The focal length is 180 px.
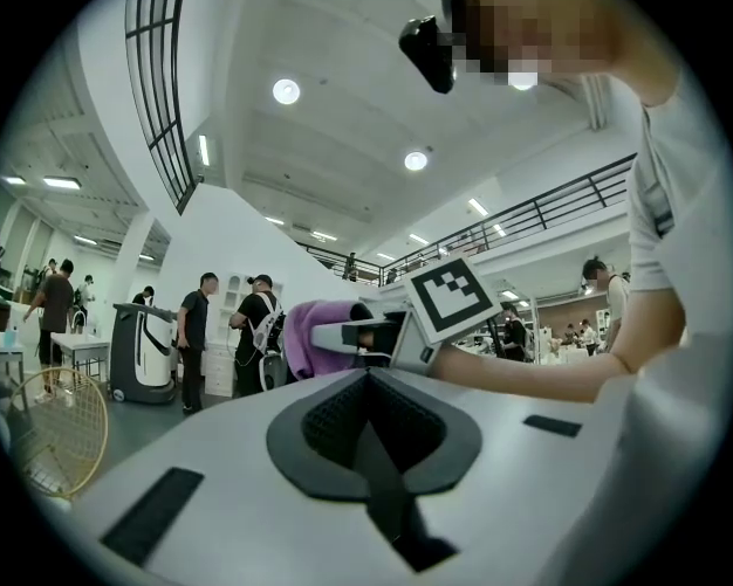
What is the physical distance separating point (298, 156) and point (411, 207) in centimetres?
395.1

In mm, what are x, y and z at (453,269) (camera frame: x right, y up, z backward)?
(70, 18, -132)

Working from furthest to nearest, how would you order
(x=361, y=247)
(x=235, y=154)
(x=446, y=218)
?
(x=361, y=247) → (x=446, y=218) → (x=235, y=154)

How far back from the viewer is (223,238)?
2479 mm

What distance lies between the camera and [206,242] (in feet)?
7.62

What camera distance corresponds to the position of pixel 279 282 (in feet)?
9.53

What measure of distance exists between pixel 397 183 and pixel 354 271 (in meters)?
3.26

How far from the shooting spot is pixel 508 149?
2.68m

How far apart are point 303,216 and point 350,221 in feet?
6.54

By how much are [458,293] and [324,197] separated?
22.322 feet

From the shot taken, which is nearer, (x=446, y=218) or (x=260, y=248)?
(x=260, y=248)

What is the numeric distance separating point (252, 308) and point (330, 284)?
2141 mm

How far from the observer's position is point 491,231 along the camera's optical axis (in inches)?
134.01

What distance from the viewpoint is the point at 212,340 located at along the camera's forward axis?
6.904ft

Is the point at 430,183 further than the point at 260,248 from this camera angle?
Yes

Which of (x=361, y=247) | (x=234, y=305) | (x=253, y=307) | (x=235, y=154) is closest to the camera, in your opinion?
(x=253, y=307)

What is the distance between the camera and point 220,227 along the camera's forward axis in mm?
2481

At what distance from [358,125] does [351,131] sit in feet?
0.81

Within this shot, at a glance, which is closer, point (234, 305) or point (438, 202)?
point (234, 305)

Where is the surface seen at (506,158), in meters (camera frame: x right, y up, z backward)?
(3.291, 3.135, -2.830)

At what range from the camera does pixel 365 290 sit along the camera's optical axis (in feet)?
19.44

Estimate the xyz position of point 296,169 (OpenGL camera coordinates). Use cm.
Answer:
(-220.7, 389.6, -463.8)

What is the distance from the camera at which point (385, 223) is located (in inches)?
261.89
